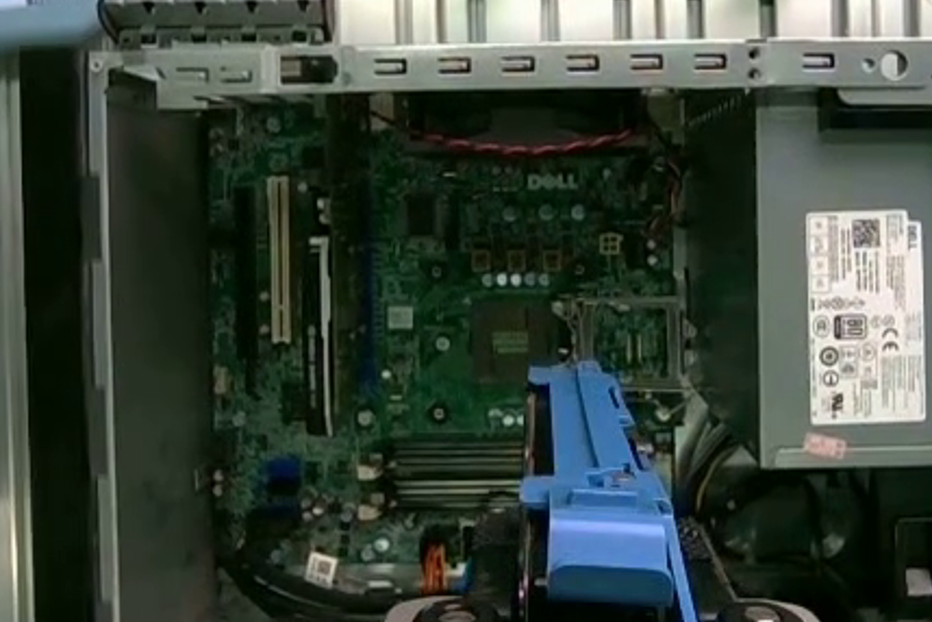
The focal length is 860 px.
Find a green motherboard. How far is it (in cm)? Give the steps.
Location: (398, 268)
Edge pixels: (213, 348), (683, 340)
Size in the image = √((683 - 213)² + (348 - 340)²) = 470 px
Physical size ≈ 24.4 cm
Distance = focal length · physical size / size in the image = 860 · 24.4 / 470 = 44.6 cm
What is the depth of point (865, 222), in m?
0.312
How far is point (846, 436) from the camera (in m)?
0.312
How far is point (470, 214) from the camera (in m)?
0.452
